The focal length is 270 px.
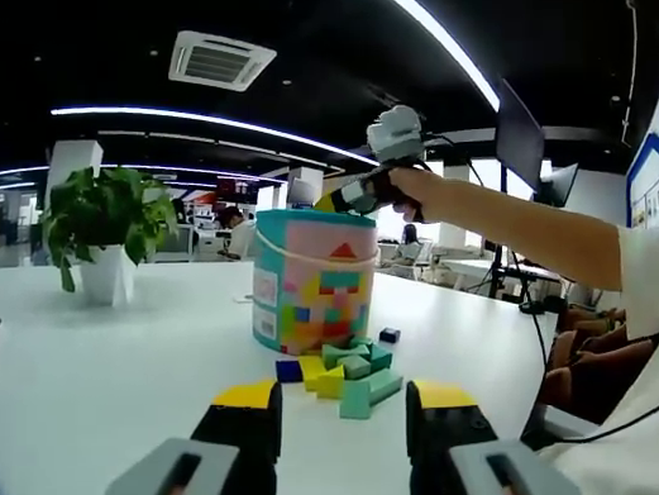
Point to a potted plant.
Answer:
[108, 219]

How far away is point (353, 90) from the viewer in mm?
3143

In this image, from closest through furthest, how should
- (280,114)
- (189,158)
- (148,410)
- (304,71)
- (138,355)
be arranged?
(148,410)
(138,355)
(304,71)
(280,114)
(189,158)

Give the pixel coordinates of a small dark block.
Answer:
(388,336)

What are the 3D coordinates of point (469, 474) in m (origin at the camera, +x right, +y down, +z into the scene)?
(0.035, 0.056, 0.042)

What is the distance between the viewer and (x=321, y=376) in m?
0.258

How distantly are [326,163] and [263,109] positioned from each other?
2.711m

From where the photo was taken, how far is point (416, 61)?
229.4cm

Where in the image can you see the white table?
[80,389]

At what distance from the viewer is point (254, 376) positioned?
0.286 metres

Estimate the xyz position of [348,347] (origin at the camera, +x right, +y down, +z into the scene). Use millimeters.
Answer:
(27, 145, 369)

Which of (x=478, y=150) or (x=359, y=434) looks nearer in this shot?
(x=359, y=434)

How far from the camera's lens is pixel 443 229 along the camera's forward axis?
187.03 inches

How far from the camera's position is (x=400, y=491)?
12.8 centimetres

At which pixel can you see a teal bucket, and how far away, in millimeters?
(315,279), 345 millimeters

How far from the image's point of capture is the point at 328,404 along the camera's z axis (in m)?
0.246

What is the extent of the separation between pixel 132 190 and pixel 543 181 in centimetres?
228.0

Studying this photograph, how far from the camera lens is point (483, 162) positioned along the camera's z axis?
424.1cm

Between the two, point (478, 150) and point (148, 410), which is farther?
point (478, 150)

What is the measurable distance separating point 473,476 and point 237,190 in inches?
148.91

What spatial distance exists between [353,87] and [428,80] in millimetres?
985
